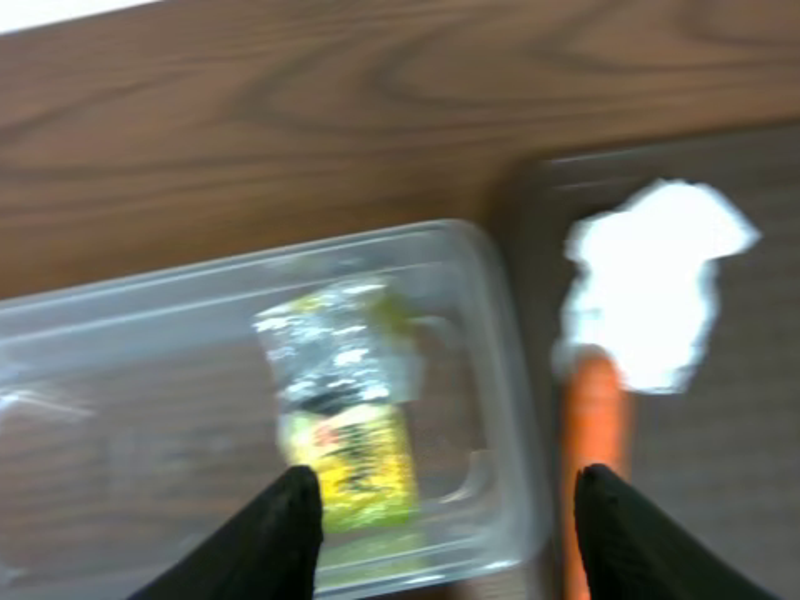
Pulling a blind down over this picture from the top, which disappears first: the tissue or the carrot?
The tissue.
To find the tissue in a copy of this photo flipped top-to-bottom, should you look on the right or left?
Right.
